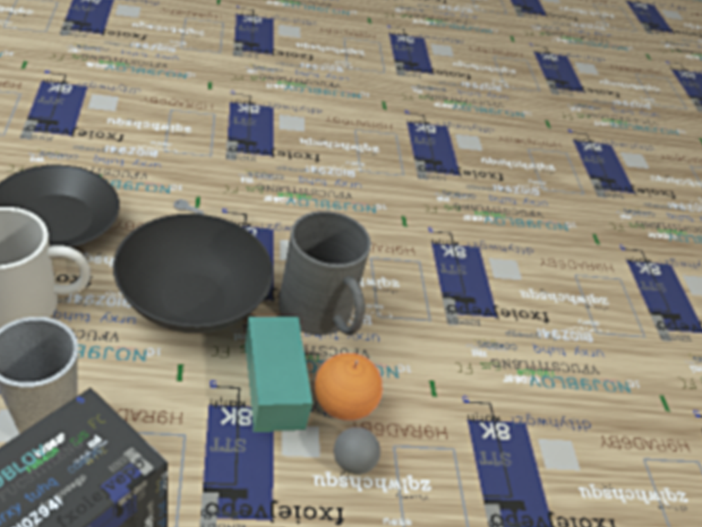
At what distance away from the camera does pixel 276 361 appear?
26.89 inches

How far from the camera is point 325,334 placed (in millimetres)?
777

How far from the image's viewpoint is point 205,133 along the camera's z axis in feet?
3.247

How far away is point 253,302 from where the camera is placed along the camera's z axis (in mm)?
757

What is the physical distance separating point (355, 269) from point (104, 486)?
1.411 ft

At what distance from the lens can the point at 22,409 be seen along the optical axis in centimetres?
56.3

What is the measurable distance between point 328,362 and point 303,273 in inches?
3.68

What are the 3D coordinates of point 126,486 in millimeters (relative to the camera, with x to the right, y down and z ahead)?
(-101, 100, 319)

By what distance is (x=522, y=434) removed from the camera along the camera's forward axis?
2.410 feet

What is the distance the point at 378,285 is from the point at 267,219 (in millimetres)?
161

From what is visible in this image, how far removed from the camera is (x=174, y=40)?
1.142 metres

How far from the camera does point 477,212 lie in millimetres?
977

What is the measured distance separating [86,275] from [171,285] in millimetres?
98

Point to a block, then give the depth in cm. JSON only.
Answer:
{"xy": [276, 375], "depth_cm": 67.1}

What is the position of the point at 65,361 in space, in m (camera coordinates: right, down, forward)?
(-0.242, 0.082, 0.605)
